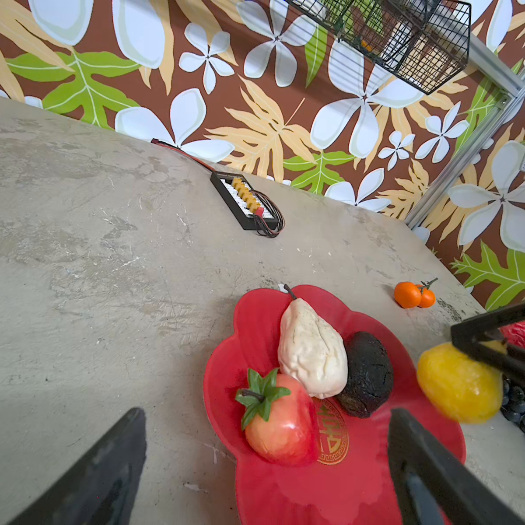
What is the projected distance from the fingertips to the dark bumpy plastic avocado along the approach direction? Reply in plain English. -> The forward offset of the dark bumpy plastic avocado from the gripper's fingertips along the gripper's axis is 5.3 inches.
State the lateral offset of the dark bumpy plastic avocado with respect to the gripper tips. Reply in plain English. -> The lateral offset of the dark bumpy plastic avocado from the gripper fingertips is 3.8 inches to the right.
